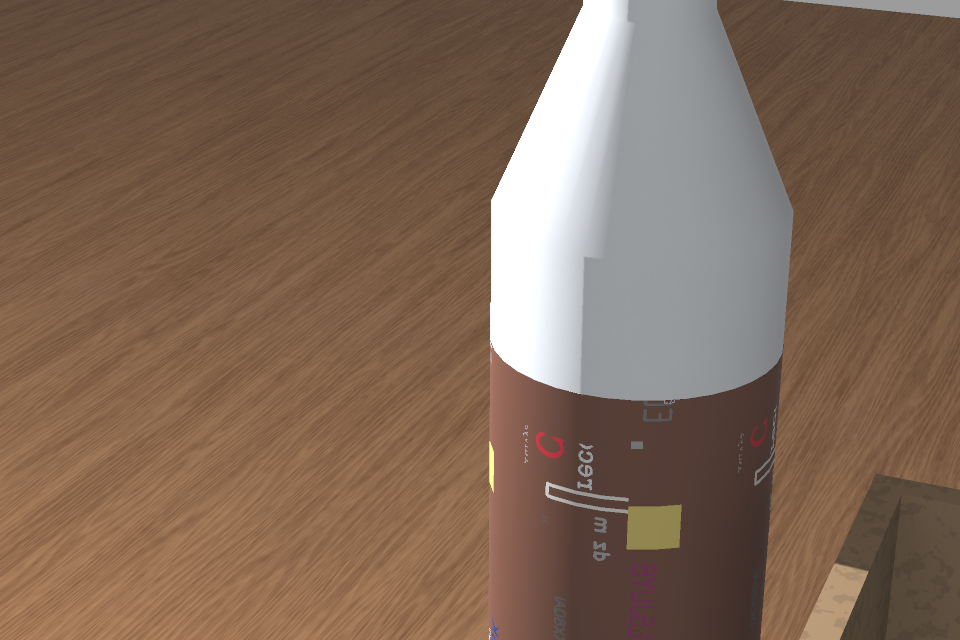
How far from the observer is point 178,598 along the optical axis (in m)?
2.139

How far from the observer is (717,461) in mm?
441

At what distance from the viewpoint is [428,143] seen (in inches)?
147.45

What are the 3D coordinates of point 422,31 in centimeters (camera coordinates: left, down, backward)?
(14.8, -74.5, -459.2)

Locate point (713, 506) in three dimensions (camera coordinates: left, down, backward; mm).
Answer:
(-58, 47, -446)

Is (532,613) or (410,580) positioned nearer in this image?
(532,613)

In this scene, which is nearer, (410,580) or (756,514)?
(756,514)

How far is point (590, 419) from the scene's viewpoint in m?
0.433

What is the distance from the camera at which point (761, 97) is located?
159.84 inches

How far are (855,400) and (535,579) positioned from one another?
2.242 meters

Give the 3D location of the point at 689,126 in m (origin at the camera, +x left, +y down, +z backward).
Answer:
(-0.049, -0.045, -0.415)

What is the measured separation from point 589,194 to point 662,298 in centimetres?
3.0

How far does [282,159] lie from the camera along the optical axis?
3.646m

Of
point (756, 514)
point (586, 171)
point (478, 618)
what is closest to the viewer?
point (586, 171)

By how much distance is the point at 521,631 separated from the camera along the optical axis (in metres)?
0.472

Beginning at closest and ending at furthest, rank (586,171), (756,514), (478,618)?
1. (586,171)
2. (756,514)
3. (478,618)

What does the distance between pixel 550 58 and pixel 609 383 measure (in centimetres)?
398.7

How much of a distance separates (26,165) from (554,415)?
3.322 m

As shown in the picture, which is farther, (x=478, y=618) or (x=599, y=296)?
(x=478, y=618)

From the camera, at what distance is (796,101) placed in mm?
4032

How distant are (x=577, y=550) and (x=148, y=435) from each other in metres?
2.138

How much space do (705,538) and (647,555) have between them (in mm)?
15

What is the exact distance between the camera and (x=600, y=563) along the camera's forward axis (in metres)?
0.448
